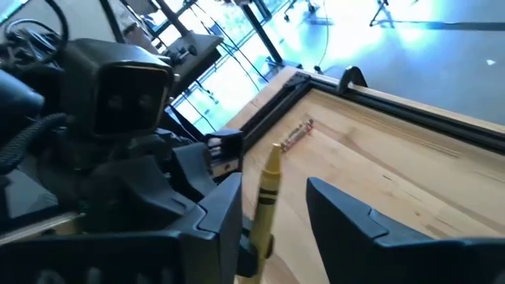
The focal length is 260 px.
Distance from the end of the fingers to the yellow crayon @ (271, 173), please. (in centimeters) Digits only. 1.2
